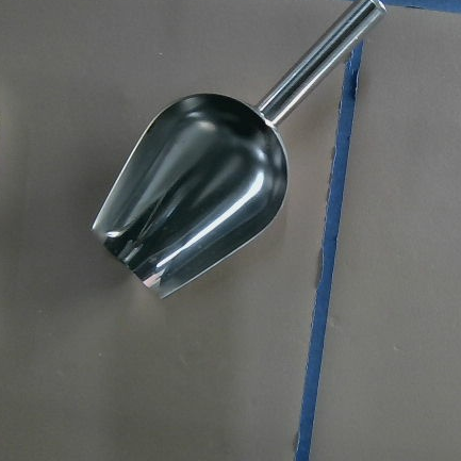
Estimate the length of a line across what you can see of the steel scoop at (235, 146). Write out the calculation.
Physical span ≈ 23.5 cm
Edges: (122, 260), (380, 2)
Span in the image = √((380 - 122)² + (260 - 2)²) = 365 px
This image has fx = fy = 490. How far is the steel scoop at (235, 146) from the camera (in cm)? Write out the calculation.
Distance from the camera = focal length × physical span / span in the image = 490 × 23.5 / 365 = 31.5 cm
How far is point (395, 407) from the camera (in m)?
0.357
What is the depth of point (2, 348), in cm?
35.7
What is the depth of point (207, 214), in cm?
32.3
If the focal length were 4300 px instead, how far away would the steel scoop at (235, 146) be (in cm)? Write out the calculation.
Distance from the camera = focal length × physical span / span in the image = 4300 × 23.5 / 365 = 276.8 cm
